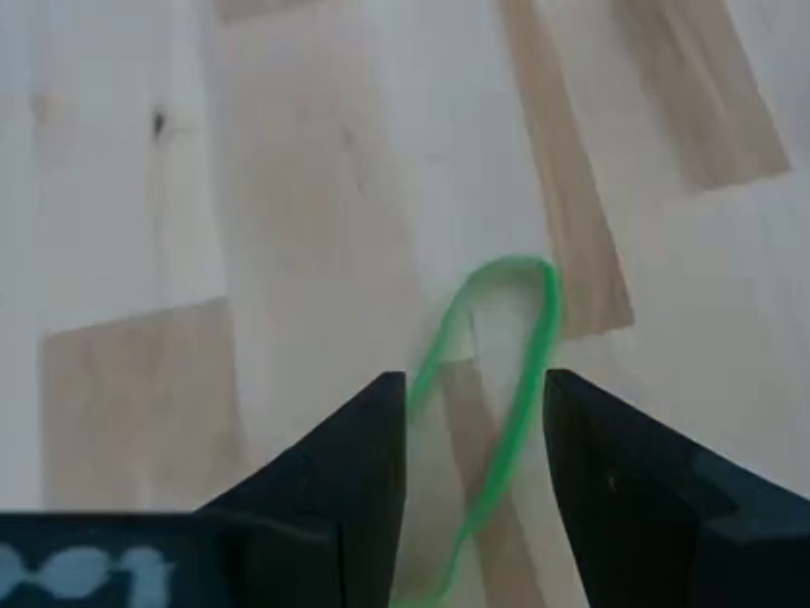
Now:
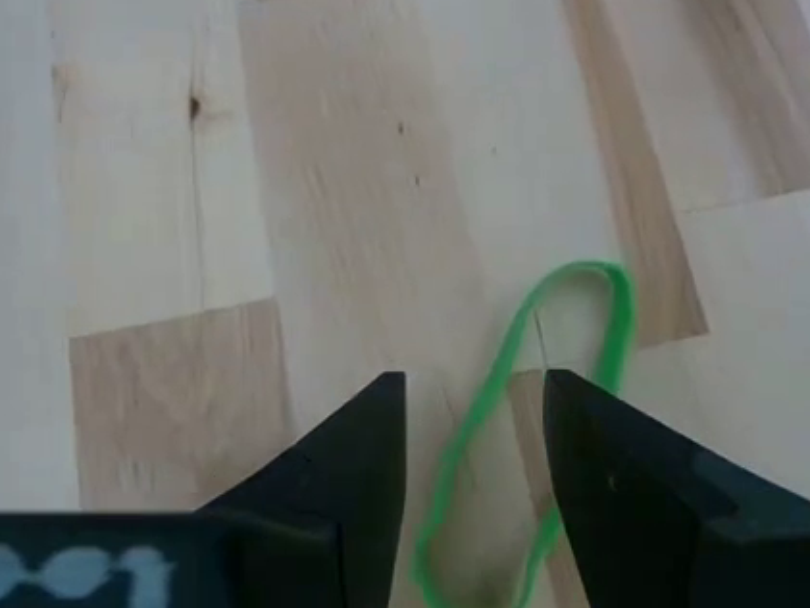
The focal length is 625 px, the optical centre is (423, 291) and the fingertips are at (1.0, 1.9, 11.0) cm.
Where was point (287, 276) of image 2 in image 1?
[239, 276]
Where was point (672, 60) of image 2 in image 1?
[604, 68]
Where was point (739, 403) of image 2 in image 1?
[664, 390]
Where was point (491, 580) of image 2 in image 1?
[419, 557]
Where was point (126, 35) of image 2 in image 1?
[99, 60]
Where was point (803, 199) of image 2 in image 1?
[729, 194]
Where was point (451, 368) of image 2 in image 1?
[387, 360]
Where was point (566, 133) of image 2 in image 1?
[501, 138]
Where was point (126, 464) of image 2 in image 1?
[86, 460]
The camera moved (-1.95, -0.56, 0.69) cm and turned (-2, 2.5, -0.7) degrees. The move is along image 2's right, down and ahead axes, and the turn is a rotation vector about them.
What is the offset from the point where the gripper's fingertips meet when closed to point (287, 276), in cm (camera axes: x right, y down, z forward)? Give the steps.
Match in image 1: (239, 276)
Lens distortion: small
Corrected for the turn = (239, 276) rotated by (2, -2.5, 0.7) degrees = (209, 251)
Shift in x = 209 − 287 = -78 px
Pixels from centre = 209 − 423 = -214 px
Depth = (focal length × move right − pixels from centre × move ahead) ÷ shift = (625 × (-1.95) − (-214) × 0.69) ÷ (-78) = (-1218.75 − (-147.66)) ÷ (-78) = -1071.09 ÷ (-78) = 13.7 cm
Right of the camera = (x − centre x) × depth ÷ focal length = (287 − 423) × 13.7 ÷ 625 = -3.0 cm
Down from the camera = (y − centre y) × depth ÷ focal length = (276 − 291) × 13.7 ÷ 625 = -0.3 cm
Offset = (right, down, depth) − fingertips = (-3.0, -0.3, 13.7) − (1.0, 1.9, 11.0) = (-4.0, -2.2, 2.7) cm
Would the fingertips close on that exact spot? no
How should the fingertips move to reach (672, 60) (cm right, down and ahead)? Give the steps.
Match in image 1: (604, 68)
Lens distortion: small
Corrected for the turn = (604, 68) rotated by (2, -2.5, 0.7) degrees = (580, 48)
Shift in x = 580 − 672 = -92 px
Pixels from centre = 580 − 423 = 157 px
Depth = (focal length × move right − pixels from centre × move ahead) ÷ shift = (625 × (-1.95) − 157 × 0.69) ÷ (-92) = (-1218.75 − 108.33) ÷ (-92) = -1327.08 ÷ (-92) = 14.4 cm
Right of the camera = (x − centre x) × depth ÷ focal length = (672 − 423) × 14.4 ÷ 625 = 5.7 cm
Down from the camera = (y − centre y) × depth ÷ focal length = (60 − 291) × 14.4 ÷ 625 = -5.3 cm
Offset = (right, down, depth) − fingertips = (5.7, -5.3, 14.4) − (1.0, 1.9, 11.0) = (4.7, -7.2, 3.4) cm
Would the fingertips close on that exact spot? no
